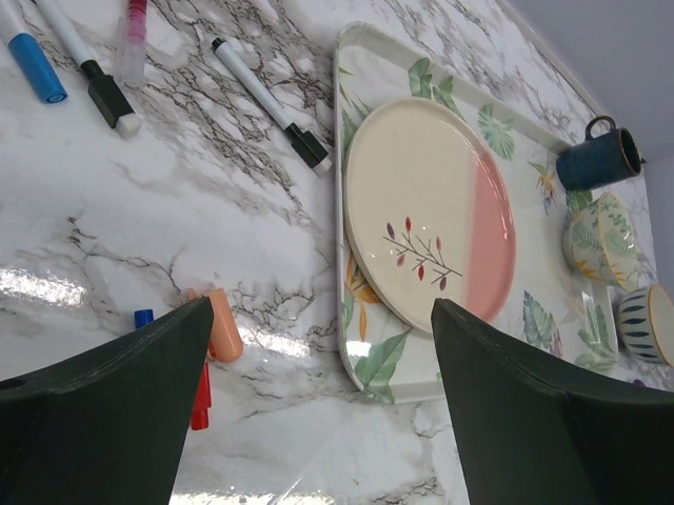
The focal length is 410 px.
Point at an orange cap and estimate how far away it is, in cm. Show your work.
Pixel: (225, 339)
Opposite edges: (225, 295), (226, 362)
Apparent size = sqrt((226 - 225)^2 + (362 - 295)^2) = 67 px
Real size ≈ 3.6 cm
Distance from the camera = focal length * real size / apparent size = 410 * 3.6 / 67 = 22.0 cm
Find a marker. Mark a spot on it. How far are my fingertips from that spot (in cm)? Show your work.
Where the fingertips would meet: at (322, 309), depth ≈ 14.9 cm
Marker: at (305, 144), depth ≈ 28.8 cm
Ahead = object depth - fingertip depth = 28.8 - 14.9 = 13.9 cm
Right of the fingertips ≈ -1.7 cm
Down from the fingertips ≈ -9.8 cm
Total distance = sqrt(ahead^2 + right^2 + down^2) = sqrt(13.9^2 + (-1.7)^2 + (-9.8)^2) = 17.1 cm
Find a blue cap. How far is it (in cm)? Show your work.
Pixel: (24, 47)
Opposite edges: (26, 76), (48, 62)
Apparent size = sqrt((48 - 26)^2 + (76 - 62)^2) = 26 px
Real size ≈ 1.3 cm
Distance from the camera = focal length * real size / apparent size = 410 * 1.3 / 26 = 20.5 cm
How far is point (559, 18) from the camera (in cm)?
60.9
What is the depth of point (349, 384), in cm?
28.5
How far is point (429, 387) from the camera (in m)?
0.322
